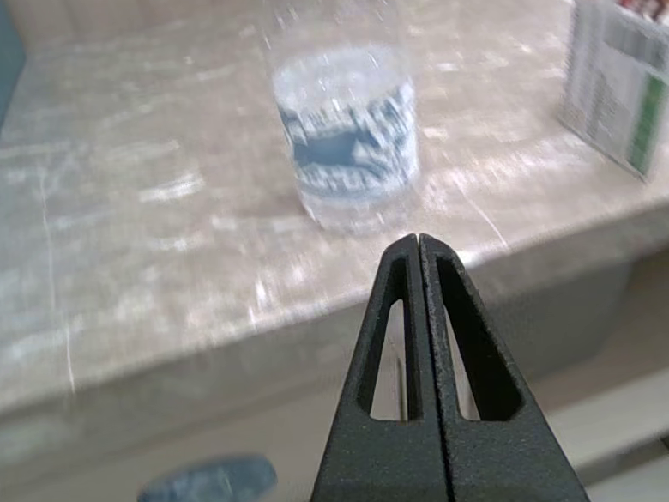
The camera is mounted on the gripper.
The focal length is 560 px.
(1) Any idea how far the point located at [623, 87] is from point [282, 249]? Answer in a sentence.
Solution: The point located at [623, 87] and point [282, 249] sit about 0.204 m from each other.
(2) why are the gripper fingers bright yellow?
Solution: they're not, they're black.
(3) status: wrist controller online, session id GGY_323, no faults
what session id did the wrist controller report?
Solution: the session id is GGY_323.
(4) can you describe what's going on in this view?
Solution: a black two-fingered gripper with its tips together points toward a shiny, mottled grey-brown countertop. a clear container with a blue and white pattern stands on it, and part of a box shows at the right. the picture is a bit blurry.
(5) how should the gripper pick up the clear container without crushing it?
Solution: close gently around its sides with light force and keep it upright, since it looks like thin plastic.
